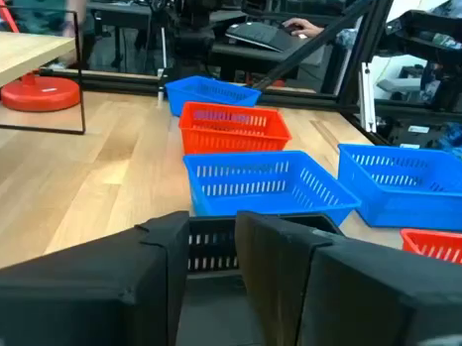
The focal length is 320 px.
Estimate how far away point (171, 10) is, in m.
0.547
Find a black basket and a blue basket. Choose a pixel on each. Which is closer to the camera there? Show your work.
Black basket: pixel (211, 241), depth: about 28.5 cm
Blue basket: pixel (271, 181), depth: about 42.2 cm
Compare the depths: 28.5 < 42.2
Closer: black basket
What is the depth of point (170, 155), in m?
0.519
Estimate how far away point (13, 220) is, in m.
0.348
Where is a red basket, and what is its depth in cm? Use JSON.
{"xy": [217, 119], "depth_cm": 55.1}
